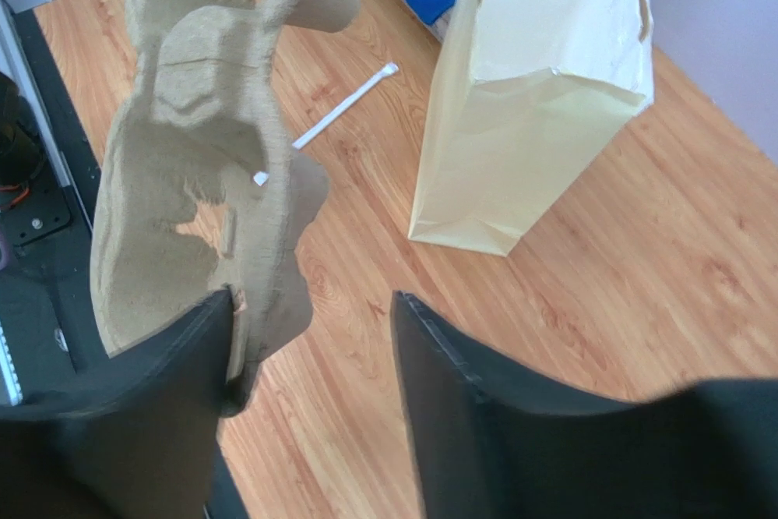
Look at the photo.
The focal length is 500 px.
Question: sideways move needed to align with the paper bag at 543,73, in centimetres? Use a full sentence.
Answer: For the fingers to line up with the paper bag at 543,73, the hand should shift 14.0 cm right.

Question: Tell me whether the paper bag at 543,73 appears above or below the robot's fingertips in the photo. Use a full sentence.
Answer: The paper bag at 543,73 appears above the robot's fingertips in the photo.

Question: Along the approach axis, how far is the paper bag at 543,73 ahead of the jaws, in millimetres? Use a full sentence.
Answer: The approach-axis offset between the TCP and the paper bag at 543,73 is 196 mm.

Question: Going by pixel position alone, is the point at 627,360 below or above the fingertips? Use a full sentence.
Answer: In the image, the point at 627,360 is below the fingertips.

